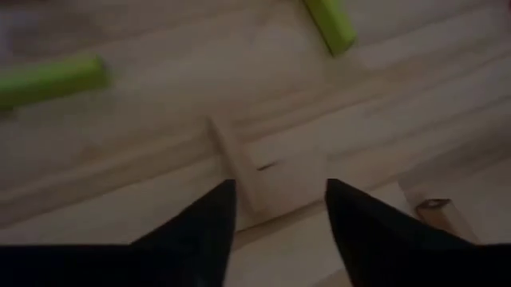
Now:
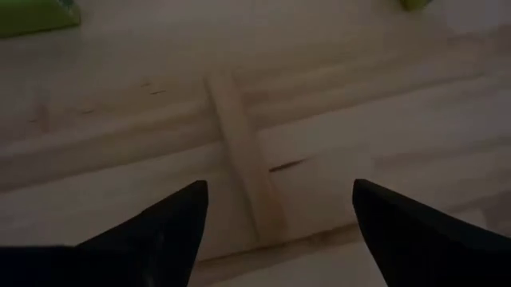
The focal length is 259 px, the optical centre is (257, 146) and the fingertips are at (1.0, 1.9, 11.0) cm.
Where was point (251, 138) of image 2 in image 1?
[241, 150]
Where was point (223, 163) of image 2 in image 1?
[224, 169]
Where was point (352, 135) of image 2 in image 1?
[310, 141]
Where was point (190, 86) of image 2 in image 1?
[194, 120]
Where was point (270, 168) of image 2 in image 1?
[257, 168]
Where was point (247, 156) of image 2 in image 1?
[240, 162]
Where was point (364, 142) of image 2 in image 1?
[319, 145]
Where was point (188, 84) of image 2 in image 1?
[192, 119]
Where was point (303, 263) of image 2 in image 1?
[283, 234]
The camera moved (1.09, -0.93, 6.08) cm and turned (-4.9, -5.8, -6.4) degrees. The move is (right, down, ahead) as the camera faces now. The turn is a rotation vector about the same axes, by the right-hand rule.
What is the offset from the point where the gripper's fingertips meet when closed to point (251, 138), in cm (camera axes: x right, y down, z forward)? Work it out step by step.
Match in image 1: (241, 150)
Lens distortion: small
Without the rotation = (241, 150) rotated by (4.9, 5.8, 6.4) degrees = (268, 128)
Shift in x = 268 - 251 = 17 px
Pixels from centre = 268 - 257 = 11 px
Depth = (focal length * move right - pixels from centre * move ahead) / shift = (259 * 1.09 - 11 * 6.08) / 17 = (282.31 - 66.88) / 17 = 215.43 / 17 = 12.7 cm
Right of the camera = (x - centre x) * depth / focal length = (251 - 257) * 12.7 / 259 = -0.3 cm
Down from the camera = (y - centre y) * depth / focal length = (138 - 146) * 12.7 / 259 = -0.4 cm
Offset = (right, down, depth) - fingertips = (-0.3, -0.4, 12.7) - (1.0, 1.9, 11.0) = (-1.3, -2.3, 1.7) cm
Between the fingers? no
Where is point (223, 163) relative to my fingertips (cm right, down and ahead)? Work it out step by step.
Match in image 1: (224, 169)
Lens distortion: small
Without the rotation = (224, 169) rotated by (4.9, 5.8, 6.4) degrees = (249, 144)
Shift in x = 249 - 223 = 26 px
Pixels from centre = 249 - 257 = -8 px
Depth = (focal length * move right - pixels from centre * move ahead) / shift = (259 * 1.09 - (-8) * 6.08) / 26 = (282.31 - (-48.64)) / 26 = 330.95 / 26 = 12.7 cm
Right of the camera = (x - centre x) * depth / focal length = (223 - 257) * 12.7 / 259 = -1.7 cm
Down from the camera = (y - centre y) * depth / focal length = (163 - 146) * 12.7 / 259 = 0.8 cm
Offset = (right, down, depth) - fingertips = (-1.7, 0.8, 12.7) - (1.0, 1.9, 11.0) = (-2.7, -1.1, 1.7) cm
Between the fingers? no
